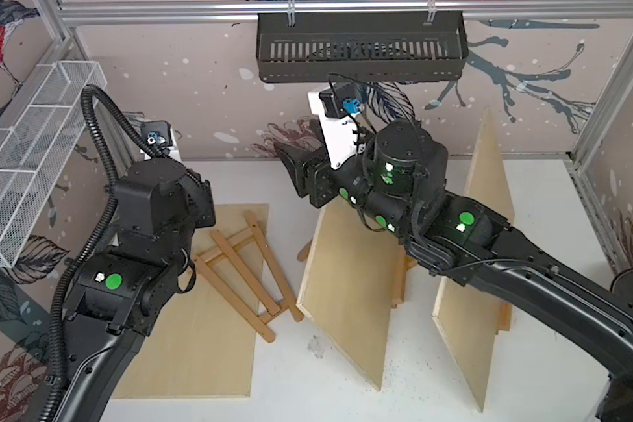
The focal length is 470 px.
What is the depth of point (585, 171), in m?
1.26
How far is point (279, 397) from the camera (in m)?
0.85
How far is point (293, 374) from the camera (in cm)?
87.6
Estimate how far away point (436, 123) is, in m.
1.20
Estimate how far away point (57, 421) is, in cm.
39.7
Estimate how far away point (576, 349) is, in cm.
47.3
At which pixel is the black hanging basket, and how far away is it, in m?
(288, 50), 0.949 m
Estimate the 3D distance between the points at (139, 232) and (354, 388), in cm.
55.3
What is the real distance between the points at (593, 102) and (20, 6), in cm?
124.3
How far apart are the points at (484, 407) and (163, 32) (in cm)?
96.1
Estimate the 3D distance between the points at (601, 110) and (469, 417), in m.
0.79
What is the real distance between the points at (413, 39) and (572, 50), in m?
0.38
